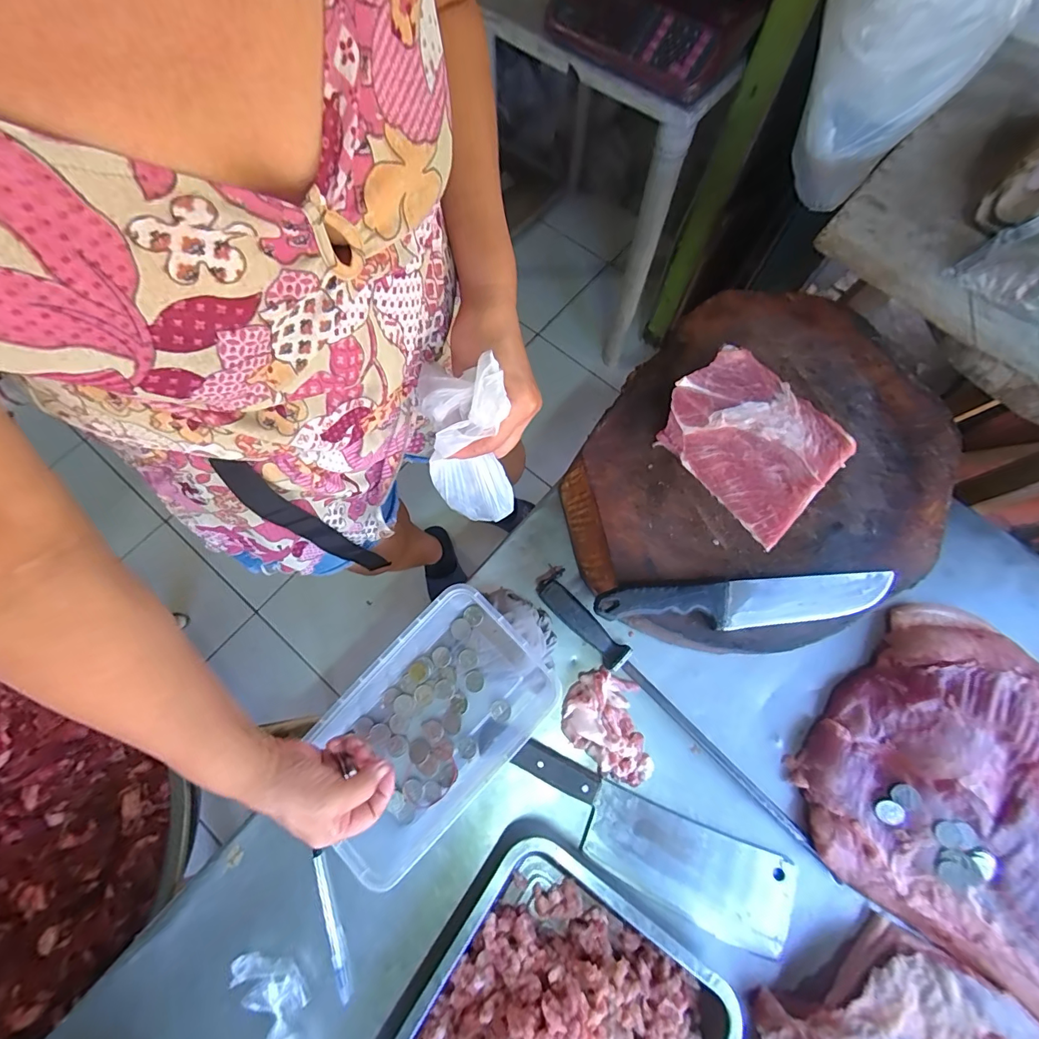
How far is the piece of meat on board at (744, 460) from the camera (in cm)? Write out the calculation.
Edge pixels: (679, 379), (815, 496)
Physical size across the view ≈ 19.3 cm
Apparent size = √((815 − 679)² + (496 − 379)²) = 179 px
Focal length ≈ 440 px
Distance from the camera = focal length × physical size ÷ apparent size = 440 × 19.3 ÷ 179 = 47.4 cm
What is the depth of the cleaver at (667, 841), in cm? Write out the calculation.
Edge pixels: (512, 761), (793, 895)
Physical size across the view ≈ 33.1 cm
Apparent size = √((793 − 512)² + (895 − 761)²) = 311 px
Distance from the camera = focal length × physical size ÷ apparent size = 440 × 33.1 ÷ 311 = 46.8 cm
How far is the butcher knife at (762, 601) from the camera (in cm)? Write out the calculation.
Edge pixels: (596, 613), (889, 592)
Physical size across the view ≈ 30.0 cm
Apparent size = √((889 − 596)² + (613 − 592)²) = 294 px
Distance from the camera = focal length × physical size ÷ apparent size = 440 × 30.0 ÷ 294 = 44.9 cm
